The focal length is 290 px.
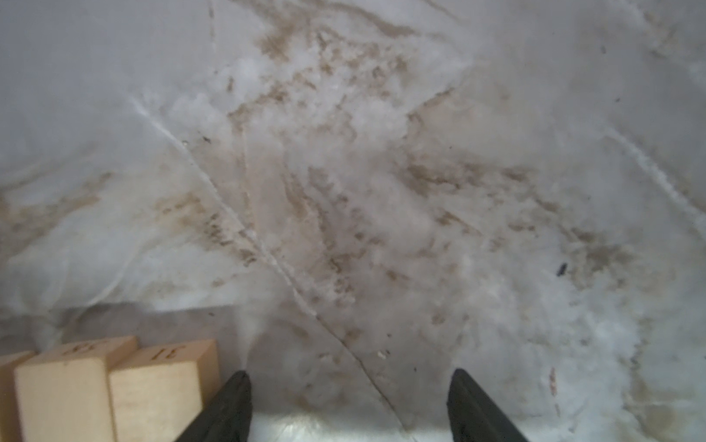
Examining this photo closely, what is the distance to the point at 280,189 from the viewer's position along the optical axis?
96 millimetres

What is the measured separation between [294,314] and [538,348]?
0.086 meters

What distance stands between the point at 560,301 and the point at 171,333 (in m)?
0.133

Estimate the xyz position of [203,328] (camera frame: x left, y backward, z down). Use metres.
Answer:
(0.049, -0.096, 0.033)

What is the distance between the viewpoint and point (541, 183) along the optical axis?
0.333 ft

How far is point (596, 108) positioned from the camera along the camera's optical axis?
4.01 inches

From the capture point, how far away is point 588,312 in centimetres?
10.5

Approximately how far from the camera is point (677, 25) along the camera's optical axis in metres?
0.102

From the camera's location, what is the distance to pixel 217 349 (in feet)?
0.317

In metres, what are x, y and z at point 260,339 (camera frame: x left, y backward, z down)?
(0.031, -0.097, 0.037)

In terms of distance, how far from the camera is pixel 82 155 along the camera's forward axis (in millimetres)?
92

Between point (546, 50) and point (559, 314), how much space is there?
0.281ft

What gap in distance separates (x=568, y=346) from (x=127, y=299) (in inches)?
5.95

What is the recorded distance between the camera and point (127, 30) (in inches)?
3.58

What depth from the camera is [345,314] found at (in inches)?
3.90

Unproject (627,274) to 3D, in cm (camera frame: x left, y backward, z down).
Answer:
(-9.8, -10.5, 1.8)

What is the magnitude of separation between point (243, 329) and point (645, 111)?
15.5cm

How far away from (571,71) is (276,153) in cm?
10.4
